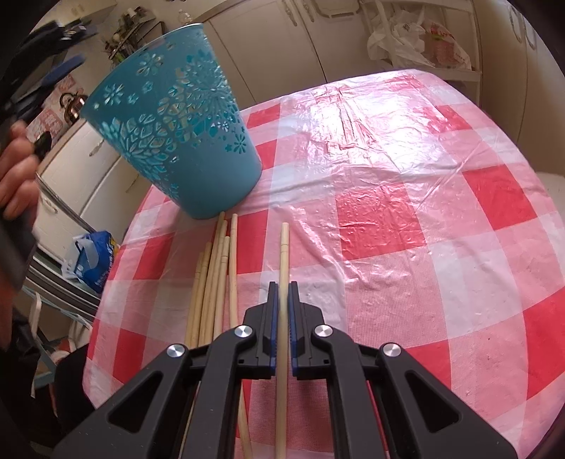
point (x=401, y=266) vs point (x=119, y=330), which is further away Answer: point (x=119, y=330)
Need the farther of point (x=368, y=329) and point (x=253, y=262) from the camera. Answer: point (x=253, y=262)
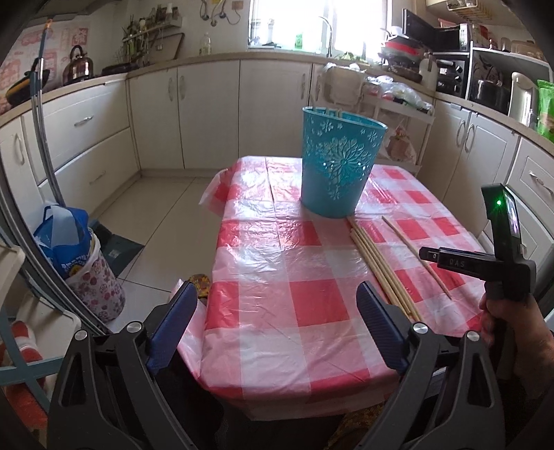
point (x=431, y=120) vs point (x=290, y=271), which is further away Answer: point (x=431, y=120)
Need the farther of point (x=268, y=274) and point (x=315, y=217) from the camera. Answer: point (x=315, y=217)
